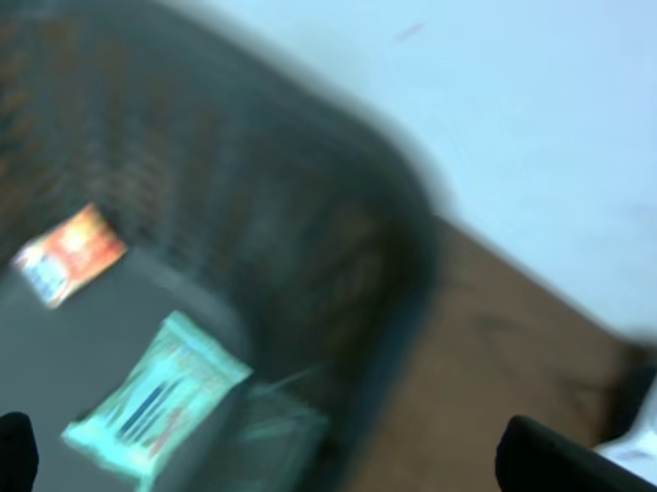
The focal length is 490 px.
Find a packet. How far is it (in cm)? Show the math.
Location: (132, 432)
Opposite edges: (102, 467), (211, 338)
Apparent size = sqrt((211 - 102)^2 + (467 - 338)^2) = 169 px
True size: about 13.9 cm
Depth = focal length * true size / apparent size = 490 * 13.9 / 169 = 40.3 cm
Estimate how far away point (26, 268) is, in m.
0.434
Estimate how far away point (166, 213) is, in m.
0.405
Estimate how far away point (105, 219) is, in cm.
46.4
